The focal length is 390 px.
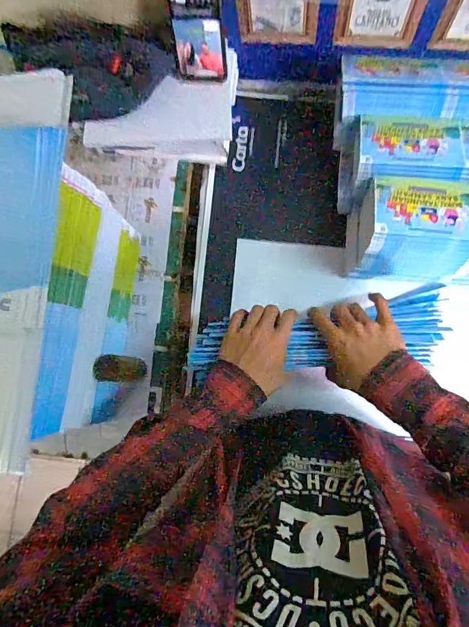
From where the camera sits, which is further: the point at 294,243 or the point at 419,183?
the point at 294,243

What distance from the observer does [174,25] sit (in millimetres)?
613

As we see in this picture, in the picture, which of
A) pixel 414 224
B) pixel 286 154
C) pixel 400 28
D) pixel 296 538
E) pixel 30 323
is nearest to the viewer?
pixel 296 538

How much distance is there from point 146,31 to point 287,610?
749mm

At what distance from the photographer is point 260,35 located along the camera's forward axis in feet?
2.190

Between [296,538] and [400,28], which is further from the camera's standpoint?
[400,28]

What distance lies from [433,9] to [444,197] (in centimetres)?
26.8

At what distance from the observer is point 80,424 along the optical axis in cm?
56.6

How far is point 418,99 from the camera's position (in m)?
0.614

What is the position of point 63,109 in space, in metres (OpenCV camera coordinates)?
(-0.191, -0.228, 0.481)

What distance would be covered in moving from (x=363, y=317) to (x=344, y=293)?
9.88 inches

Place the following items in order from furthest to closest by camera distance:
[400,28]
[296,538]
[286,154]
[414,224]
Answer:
[286,154], [400,28], [414,224], [296,538]

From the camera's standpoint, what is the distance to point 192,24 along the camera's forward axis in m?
0.610

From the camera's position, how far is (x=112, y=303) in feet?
2.089

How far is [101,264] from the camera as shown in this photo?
574 millimetres

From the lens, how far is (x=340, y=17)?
24.08 inches

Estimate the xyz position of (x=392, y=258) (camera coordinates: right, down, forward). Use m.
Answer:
(0.248, -0.083, 0.594)

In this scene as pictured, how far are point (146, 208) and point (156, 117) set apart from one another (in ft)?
0.487

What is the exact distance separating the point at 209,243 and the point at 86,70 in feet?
1.021

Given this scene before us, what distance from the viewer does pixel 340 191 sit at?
0.671m

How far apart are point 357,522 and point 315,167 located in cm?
63.0

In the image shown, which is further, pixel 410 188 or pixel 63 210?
pixel 410 188

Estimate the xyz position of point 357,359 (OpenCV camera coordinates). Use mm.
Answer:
(143, 55, 431)
